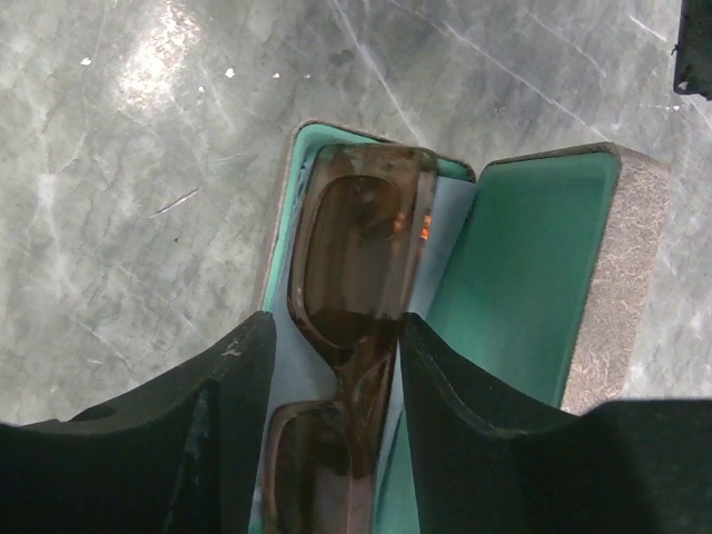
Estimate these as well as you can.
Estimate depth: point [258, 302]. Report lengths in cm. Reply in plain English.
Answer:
The depth of point [258, 302] is 17.1 centimetres.
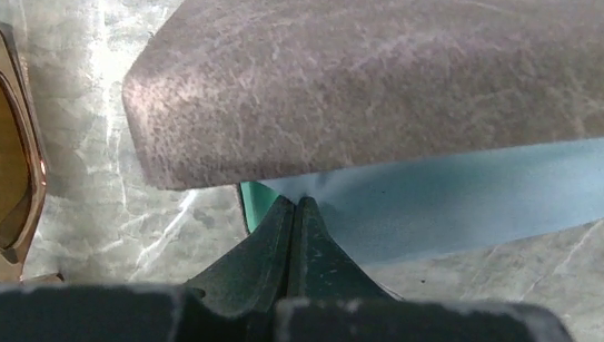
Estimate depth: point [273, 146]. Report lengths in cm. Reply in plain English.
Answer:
The depth of point [273, 146] is 6.3 centimetres.
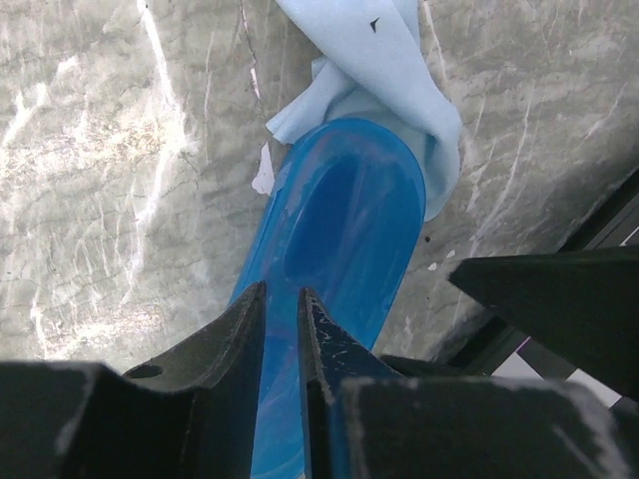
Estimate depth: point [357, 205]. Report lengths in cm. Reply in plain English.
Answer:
The depth of point [357, 205] is 16.4 centimetres.
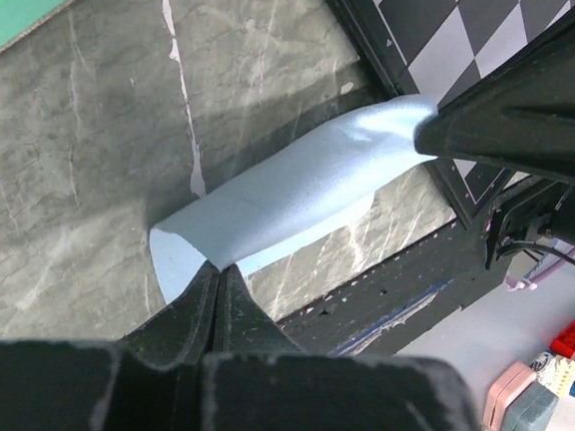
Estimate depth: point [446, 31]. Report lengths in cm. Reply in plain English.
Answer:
The depth of point [446, 31] is 21.0 centimetres.
